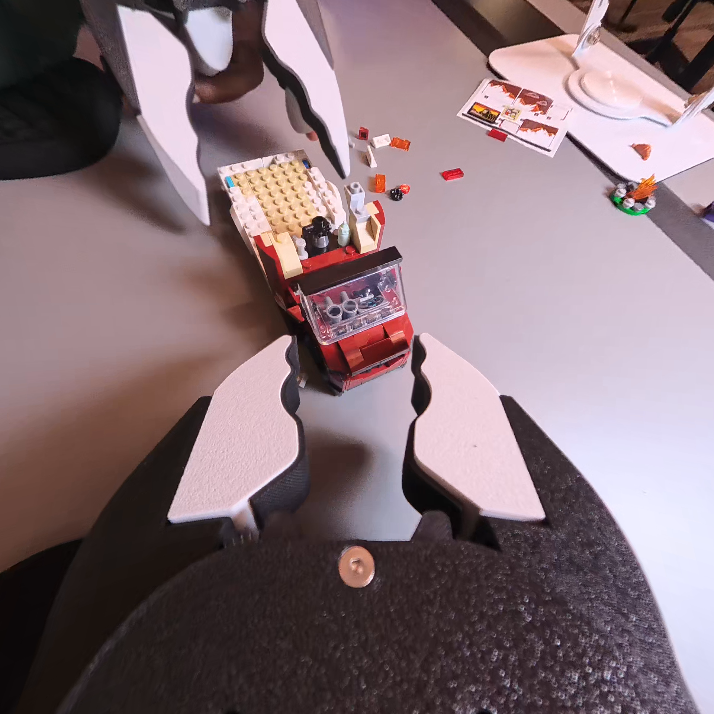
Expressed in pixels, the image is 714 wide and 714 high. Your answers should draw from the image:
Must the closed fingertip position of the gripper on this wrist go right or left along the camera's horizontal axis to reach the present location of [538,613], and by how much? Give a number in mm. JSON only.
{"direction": "right", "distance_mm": 27}

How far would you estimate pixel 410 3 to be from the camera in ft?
1.212

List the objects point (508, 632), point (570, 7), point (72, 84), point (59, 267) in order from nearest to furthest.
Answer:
point (508, 632) → point (59, 267) → point (72, 84) → point (570, 7)

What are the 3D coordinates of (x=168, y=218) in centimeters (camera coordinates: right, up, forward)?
(-13.2, 9.8, 21.1)

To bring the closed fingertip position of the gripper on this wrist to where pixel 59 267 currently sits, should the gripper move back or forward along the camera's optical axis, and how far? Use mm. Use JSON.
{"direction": "forward", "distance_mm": 44}

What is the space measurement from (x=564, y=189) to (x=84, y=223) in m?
0.370

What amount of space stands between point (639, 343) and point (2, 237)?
0.424 m

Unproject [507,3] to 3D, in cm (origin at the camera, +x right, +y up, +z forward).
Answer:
(19.5, 45.9, 38.9)

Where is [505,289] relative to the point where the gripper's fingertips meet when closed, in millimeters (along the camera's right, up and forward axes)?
(105, 39, 66)

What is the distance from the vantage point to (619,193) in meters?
0.250

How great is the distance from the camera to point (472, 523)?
0.063 metres

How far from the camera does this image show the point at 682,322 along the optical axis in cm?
21.1

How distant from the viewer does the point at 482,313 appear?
0.201m

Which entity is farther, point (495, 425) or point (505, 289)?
point (505, 289)

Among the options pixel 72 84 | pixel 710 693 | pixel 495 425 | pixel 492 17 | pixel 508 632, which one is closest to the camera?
pixel 508 632

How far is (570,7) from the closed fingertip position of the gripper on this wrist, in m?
0.598

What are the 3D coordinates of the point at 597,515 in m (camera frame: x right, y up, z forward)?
(0.049, -0.032, 0.061)

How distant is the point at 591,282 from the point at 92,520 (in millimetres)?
330

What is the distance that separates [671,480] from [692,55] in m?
3.397

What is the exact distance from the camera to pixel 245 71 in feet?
0.655

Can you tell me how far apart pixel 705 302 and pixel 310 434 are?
299 mm

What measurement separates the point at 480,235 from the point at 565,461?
201mm

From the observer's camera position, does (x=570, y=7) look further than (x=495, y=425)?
Yes

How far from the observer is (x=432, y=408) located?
8.7 cm

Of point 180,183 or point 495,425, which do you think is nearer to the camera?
point 495,425

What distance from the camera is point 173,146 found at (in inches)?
6.30

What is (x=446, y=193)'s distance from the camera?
0.797ft
